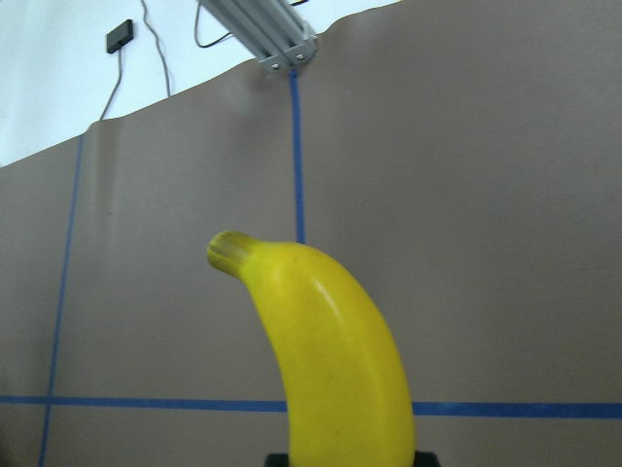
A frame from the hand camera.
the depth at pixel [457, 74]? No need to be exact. 0.42 meters.
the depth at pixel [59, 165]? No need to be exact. 0.77 meters.
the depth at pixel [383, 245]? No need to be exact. 0.42 meters.
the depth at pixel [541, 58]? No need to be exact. 0.38 meters.
